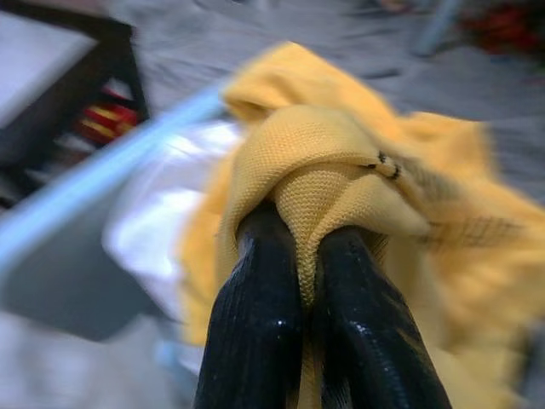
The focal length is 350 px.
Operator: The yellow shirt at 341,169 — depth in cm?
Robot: 8.4 cm
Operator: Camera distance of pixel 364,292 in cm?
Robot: 6.2 cm
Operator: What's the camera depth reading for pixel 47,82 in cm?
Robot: 57.1 cm
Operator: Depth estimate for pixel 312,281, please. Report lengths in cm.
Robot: 7.3 cm
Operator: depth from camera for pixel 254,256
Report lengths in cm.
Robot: 6.7 cm
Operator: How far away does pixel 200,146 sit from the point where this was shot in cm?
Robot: 27.5 cm
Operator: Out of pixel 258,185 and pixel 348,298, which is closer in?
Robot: pixel 348,298
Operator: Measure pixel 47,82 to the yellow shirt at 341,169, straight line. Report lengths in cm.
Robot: 65.8 cm
